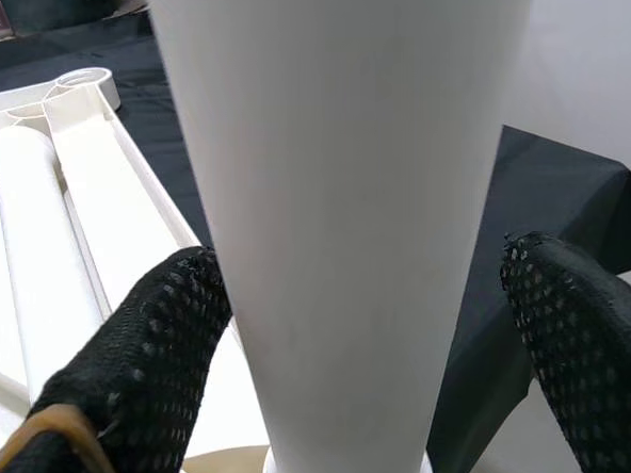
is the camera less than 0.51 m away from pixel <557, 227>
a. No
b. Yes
b. Yes
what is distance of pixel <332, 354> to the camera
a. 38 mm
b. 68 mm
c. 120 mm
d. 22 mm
b. 68 mm
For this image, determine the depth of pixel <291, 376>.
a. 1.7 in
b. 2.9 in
b. 2.9 in
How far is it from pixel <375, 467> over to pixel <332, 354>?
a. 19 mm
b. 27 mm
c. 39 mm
c. 39 mm
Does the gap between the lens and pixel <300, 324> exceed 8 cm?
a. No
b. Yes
a. No
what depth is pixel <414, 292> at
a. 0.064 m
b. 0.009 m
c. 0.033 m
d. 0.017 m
a. 0.064 m
